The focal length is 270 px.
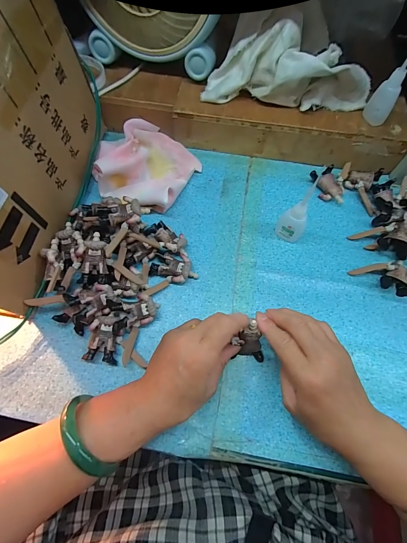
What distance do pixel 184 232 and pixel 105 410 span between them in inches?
9.15

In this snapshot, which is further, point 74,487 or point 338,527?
point 338,527

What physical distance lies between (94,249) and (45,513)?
0.235 metres

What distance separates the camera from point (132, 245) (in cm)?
34.2

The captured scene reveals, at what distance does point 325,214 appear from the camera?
394 millimetres

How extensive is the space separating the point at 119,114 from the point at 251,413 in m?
0.485

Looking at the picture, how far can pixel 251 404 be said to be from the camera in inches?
11.55

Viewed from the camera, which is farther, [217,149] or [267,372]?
[217,149]

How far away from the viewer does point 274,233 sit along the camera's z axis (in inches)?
14.90

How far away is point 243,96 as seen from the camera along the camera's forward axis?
0.403 meters

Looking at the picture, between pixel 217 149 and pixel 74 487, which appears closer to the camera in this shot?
pixel 74 487

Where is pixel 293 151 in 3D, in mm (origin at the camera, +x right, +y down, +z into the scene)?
(143, -189, 423)

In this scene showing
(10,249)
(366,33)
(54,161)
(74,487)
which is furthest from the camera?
(366,33)

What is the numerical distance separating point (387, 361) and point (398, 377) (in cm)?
1.9

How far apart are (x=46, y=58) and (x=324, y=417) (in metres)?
0.453

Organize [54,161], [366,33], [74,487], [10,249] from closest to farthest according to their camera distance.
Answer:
[74,487]
[10,249]
[54,161]
[366,33]

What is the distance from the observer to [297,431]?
0.283 metres

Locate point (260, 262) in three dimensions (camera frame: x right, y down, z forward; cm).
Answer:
(7.7, -1.2, 36.1)

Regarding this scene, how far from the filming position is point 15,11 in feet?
0.791

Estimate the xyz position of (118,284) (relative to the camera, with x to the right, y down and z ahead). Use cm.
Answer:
(-10.4, 1.6, 32.9)

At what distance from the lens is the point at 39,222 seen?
0.309 metres

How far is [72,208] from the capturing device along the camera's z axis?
36.6cm

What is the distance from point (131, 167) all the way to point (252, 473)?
1.366 feet
